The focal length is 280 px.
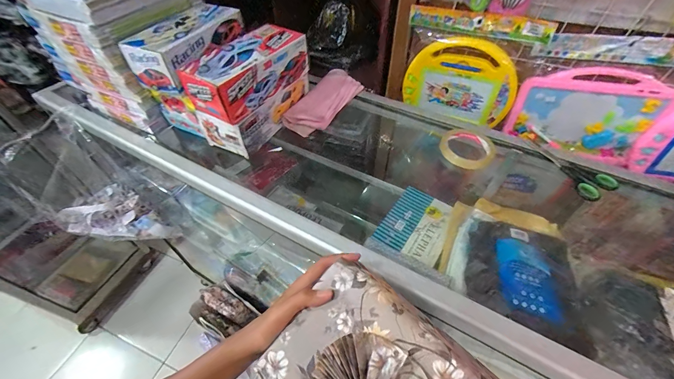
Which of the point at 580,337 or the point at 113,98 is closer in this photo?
the point at 580,337

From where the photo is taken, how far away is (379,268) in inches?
14.86

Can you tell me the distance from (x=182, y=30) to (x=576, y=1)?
0.74 meters

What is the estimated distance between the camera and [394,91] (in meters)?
0.86

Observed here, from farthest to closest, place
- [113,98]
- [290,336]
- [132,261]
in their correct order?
1. [132,261]
2. [113,98]
3. [290,336]

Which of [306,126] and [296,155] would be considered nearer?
[306,126]

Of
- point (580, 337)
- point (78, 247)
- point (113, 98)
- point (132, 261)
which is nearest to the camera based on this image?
point (580, 337)

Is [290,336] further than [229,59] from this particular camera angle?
No

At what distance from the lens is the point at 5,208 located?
76.2cm

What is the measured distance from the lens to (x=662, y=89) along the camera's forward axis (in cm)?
59.3

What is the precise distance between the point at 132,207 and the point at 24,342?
1.20 meters

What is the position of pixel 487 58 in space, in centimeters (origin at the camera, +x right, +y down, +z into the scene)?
(36.4, -31.6, 68.3)

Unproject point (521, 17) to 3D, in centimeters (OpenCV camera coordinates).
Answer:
(40.0, -37.3, 61.5)

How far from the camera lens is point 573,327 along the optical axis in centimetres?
45.2

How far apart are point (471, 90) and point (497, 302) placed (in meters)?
0.53

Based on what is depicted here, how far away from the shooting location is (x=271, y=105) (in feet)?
1.67

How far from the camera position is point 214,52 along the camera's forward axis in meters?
0.45

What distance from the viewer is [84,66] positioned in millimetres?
456

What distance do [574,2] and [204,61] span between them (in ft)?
2.34

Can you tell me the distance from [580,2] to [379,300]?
719 millimetres

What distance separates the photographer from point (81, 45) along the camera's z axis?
1.329 ft

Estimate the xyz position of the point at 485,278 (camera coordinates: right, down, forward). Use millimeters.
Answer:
(262, 157, 501)

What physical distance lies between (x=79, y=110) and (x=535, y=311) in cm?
89.8
